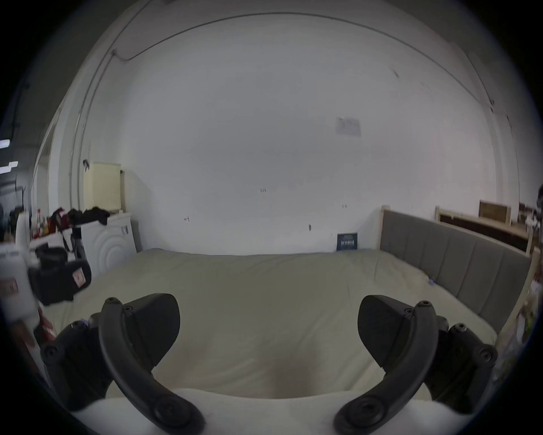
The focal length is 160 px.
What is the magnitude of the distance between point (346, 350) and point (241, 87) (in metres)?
1.647

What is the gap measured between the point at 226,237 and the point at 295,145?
849 millimetres

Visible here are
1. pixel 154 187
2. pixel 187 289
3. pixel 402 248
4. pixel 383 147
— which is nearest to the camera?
pixel 187 289

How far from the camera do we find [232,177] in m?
1.122

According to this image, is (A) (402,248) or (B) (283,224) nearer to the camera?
(A) (402,248)

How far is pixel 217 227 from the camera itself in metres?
1.181

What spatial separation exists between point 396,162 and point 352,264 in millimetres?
944

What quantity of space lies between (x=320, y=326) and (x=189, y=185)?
1233 millimetres

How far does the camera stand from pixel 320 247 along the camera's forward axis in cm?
117.4

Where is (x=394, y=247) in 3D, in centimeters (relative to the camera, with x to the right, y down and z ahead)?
(82.3, 19.5, 86.4)

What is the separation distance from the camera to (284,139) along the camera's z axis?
1063 millimetres

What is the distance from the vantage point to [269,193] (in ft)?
3.700

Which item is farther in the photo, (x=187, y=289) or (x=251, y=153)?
(x=251, y=153)

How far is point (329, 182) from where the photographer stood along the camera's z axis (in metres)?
1.098

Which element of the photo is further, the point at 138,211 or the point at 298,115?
the point at 138,211

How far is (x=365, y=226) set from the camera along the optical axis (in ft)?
3.719

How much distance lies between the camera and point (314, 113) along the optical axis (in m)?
1.018

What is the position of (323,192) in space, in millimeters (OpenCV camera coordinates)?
(377, -182, 1111)

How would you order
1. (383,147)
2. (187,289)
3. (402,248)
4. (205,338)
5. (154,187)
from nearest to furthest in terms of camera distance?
(205,338), (187,289), (402,248), (383,147), (154,187)

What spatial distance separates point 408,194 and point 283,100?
130.9 cm

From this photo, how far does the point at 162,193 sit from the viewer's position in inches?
45.78

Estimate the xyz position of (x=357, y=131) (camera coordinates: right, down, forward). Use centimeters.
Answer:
(66.5, -66.7, 101.9)

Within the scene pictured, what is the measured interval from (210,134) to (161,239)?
3.268ft
